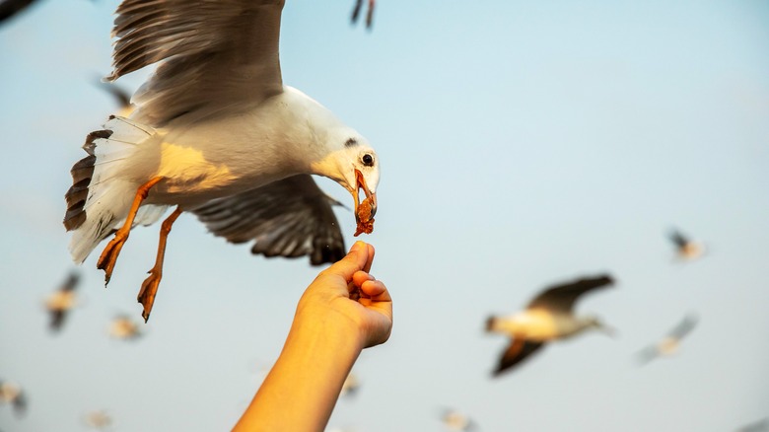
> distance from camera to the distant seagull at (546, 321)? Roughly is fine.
3.8m.
